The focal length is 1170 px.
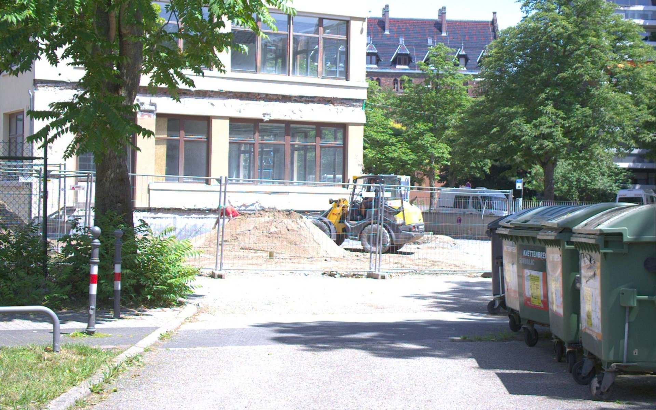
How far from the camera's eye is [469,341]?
12799 millimetres

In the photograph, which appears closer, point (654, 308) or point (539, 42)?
point (654, 308)

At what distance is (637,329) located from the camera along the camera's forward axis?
8422mm

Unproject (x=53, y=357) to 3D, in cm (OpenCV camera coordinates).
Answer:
(-231, 132, 992)

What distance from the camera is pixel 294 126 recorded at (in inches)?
1888

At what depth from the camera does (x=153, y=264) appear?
15124mm

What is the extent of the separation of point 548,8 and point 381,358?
46241mm

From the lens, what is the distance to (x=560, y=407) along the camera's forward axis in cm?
849

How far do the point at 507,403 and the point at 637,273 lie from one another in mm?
1320

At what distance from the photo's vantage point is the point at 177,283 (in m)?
15.0

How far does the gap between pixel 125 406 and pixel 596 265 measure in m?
3.72

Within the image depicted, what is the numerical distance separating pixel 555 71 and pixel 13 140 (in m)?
26.6

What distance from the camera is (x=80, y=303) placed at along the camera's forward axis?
14.6 meters

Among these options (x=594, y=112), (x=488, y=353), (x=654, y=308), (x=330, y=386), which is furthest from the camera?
(x=594, y=112)

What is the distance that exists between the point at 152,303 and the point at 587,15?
4482 centimetres

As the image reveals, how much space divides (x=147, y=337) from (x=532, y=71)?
4576cm

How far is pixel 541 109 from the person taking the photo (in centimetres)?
5597

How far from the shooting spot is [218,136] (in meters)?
44.0

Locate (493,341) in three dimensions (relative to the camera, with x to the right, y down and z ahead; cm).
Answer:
(183, 153, 1276)

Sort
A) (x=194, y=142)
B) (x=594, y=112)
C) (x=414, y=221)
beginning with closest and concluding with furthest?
1. (x=414, y=221)
2. (x=194, y=142)
3. (x=594, y=112)

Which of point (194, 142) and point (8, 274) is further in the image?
point (194, 142)

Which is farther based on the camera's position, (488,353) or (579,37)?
(579,37)

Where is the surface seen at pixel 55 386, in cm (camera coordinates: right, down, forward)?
(-197, 134, 854)
